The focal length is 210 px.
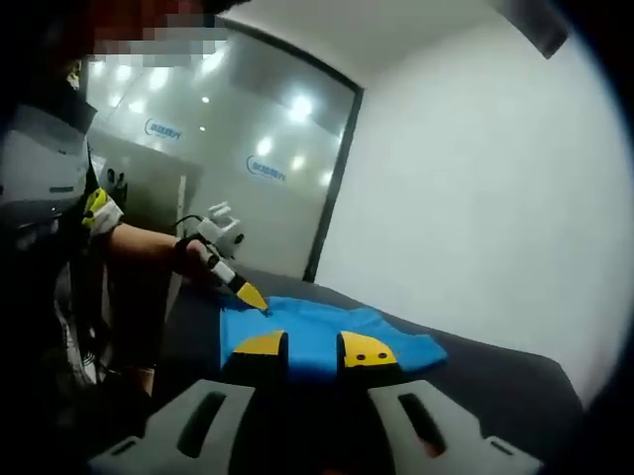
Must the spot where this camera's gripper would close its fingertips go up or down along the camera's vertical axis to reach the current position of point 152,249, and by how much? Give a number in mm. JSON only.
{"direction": "up", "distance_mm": 32}

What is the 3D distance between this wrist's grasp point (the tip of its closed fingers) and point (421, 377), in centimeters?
18.4

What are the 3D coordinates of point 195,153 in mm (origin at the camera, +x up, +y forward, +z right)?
(446, 931, -643)

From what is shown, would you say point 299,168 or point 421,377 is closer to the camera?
point 421,377

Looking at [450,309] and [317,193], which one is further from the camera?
[317,193]

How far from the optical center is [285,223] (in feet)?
3.967

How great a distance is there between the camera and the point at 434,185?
2.386ft

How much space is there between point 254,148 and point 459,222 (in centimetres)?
107.3

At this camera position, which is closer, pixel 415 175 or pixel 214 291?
pixel 214 291

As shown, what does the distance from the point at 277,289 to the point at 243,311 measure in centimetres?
33.6

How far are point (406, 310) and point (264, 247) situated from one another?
0.812 metres

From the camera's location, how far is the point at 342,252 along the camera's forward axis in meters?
1.107

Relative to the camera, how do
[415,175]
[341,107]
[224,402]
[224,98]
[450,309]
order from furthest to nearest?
[341,107] > [224,98] > [415,175] > [450,309] > [224,402]

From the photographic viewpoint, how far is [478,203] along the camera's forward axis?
1.782 feet

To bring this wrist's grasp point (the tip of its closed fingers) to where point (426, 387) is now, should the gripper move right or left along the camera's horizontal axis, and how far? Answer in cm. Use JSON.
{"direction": "right", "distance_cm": 2.7}

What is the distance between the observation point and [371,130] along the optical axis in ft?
3.908

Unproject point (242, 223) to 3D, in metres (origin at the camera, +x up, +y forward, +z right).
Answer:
(0.075, 1.090, -0.398)

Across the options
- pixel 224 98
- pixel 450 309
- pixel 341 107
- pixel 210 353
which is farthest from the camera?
pixel 341 107

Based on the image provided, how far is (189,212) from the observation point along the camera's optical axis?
3.120 ft

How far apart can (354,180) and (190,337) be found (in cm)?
118.3

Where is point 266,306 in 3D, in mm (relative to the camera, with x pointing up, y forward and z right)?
(-107, 304, -74)

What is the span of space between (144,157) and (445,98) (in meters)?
1.581

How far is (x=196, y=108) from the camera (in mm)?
891

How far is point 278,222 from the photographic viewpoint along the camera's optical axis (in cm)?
118.8

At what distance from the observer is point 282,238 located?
1210 millimetres

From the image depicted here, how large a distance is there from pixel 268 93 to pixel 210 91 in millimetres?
379

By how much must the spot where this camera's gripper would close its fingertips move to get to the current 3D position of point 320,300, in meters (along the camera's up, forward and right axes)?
(-0.146, 0.516, 0.004)
